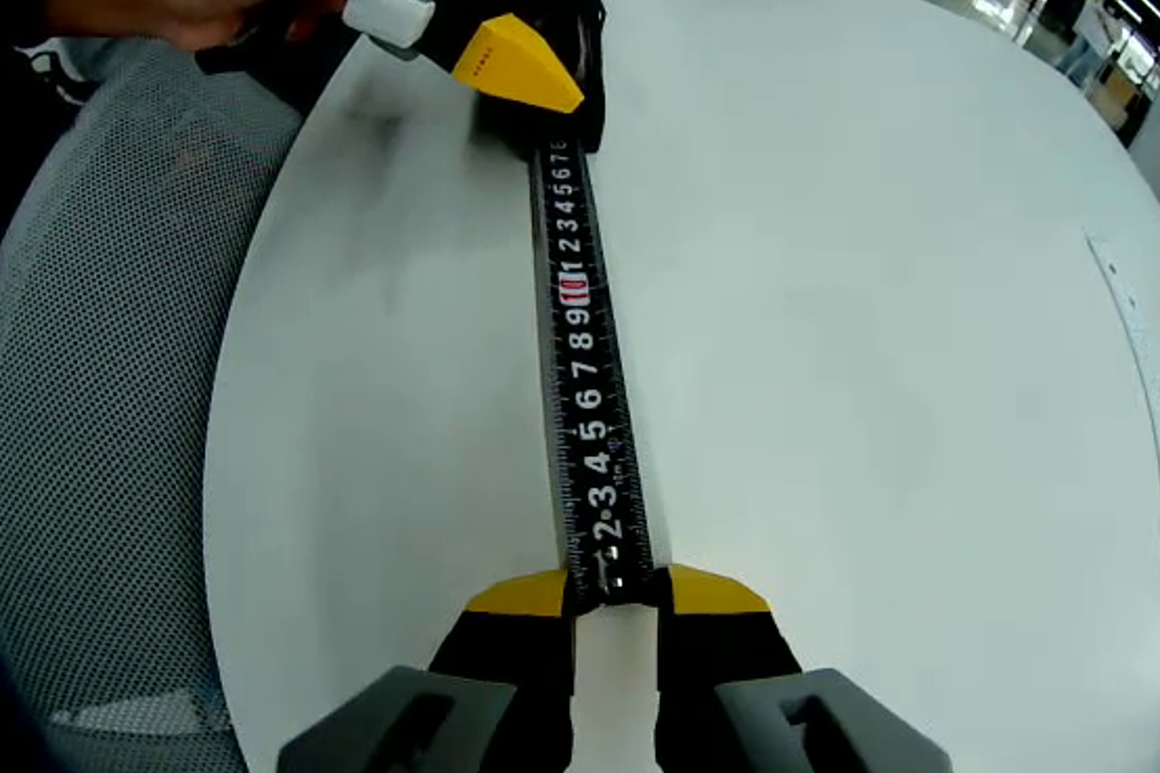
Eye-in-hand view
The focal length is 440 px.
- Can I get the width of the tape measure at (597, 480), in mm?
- about 22 mm
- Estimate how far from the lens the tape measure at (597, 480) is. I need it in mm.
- about 115 mm
